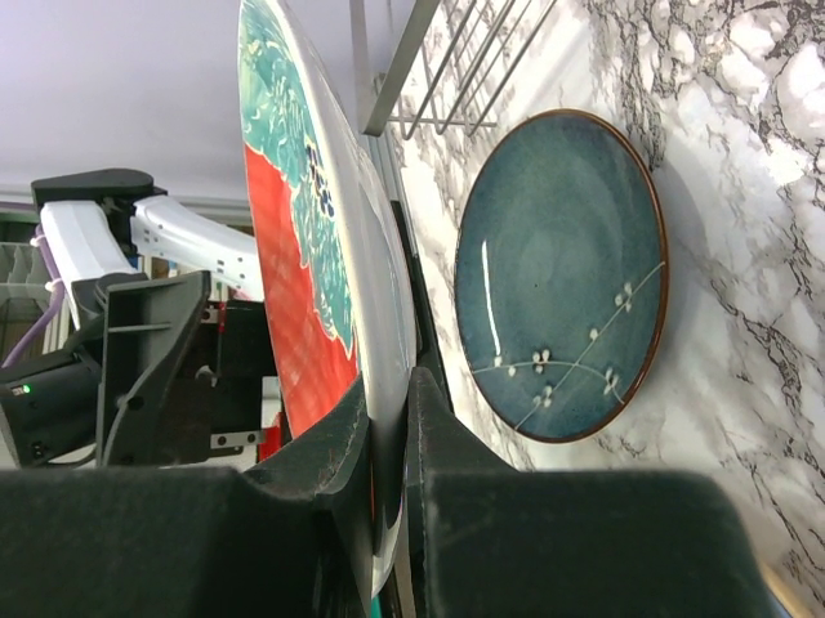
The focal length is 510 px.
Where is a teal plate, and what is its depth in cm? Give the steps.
Pixel: (562, 256)
Opposite edges: (562, 110), (562, 442)
Size in pixels = 442 - 110 = 332 px
True size ~ 20.2 cm
Distance = focal length * true size / size in pixels = 510 * 20.2 / 332 = 31.0 cm
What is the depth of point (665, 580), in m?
0.029
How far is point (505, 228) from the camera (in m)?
0.386
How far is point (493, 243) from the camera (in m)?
0.397
